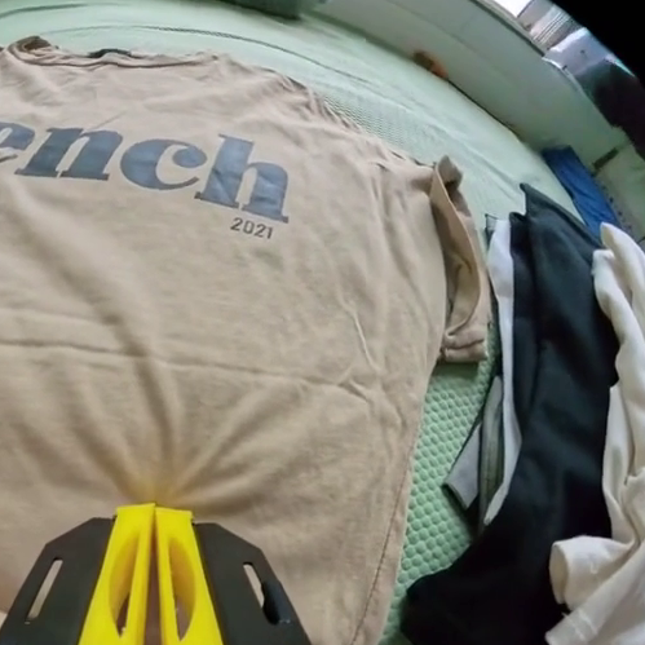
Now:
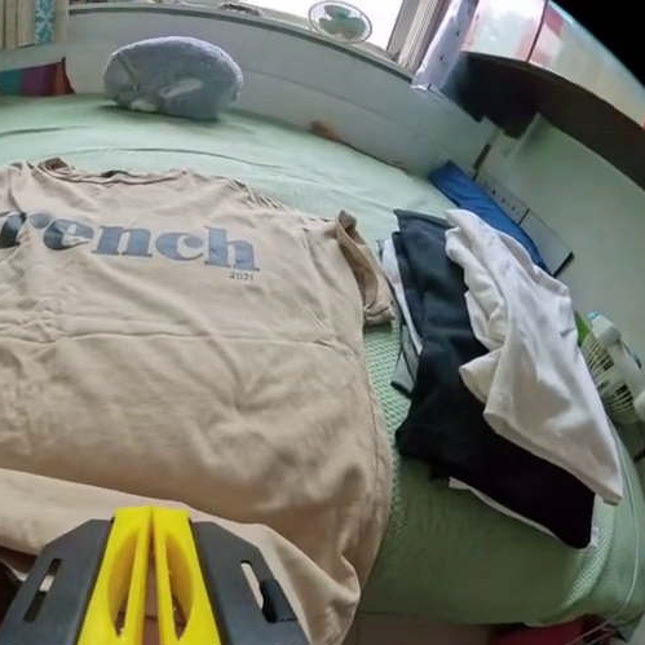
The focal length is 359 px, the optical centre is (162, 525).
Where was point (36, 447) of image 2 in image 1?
out of view
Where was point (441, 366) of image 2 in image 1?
[532, 530]
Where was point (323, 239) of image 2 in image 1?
[408, 190]
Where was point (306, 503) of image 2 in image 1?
out of view
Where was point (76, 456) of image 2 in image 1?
out of view
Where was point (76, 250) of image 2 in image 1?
out of view
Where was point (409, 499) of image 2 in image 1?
out of view
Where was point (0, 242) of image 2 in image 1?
out of view
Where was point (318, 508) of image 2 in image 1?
out of view
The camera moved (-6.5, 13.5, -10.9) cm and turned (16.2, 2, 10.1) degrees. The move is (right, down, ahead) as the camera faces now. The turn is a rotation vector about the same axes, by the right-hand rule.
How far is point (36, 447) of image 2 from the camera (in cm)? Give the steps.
In image 1: out of view, so can't triangulate
Depth by eye ≈ 26.2 cm
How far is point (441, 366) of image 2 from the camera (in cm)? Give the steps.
In image 1: (532, 530)
Lens distortion: too large to triangulate
Depth by eye ≈ 22.3 cm
